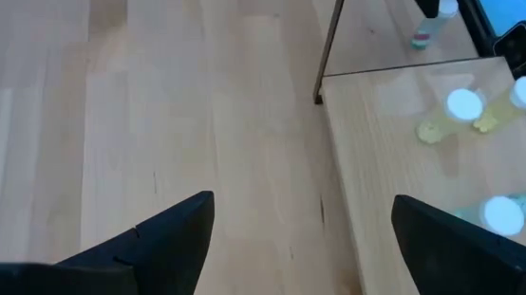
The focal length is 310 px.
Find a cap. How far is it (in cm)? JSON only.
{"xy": [502, 216], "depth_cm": 20.5}
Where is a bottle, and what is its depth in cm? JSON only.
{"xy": [451, 118], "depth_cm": 23.3}
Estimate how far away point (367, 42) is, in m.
0.378
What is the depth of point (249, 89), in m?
0.354
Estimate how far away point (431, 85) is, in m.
0.307
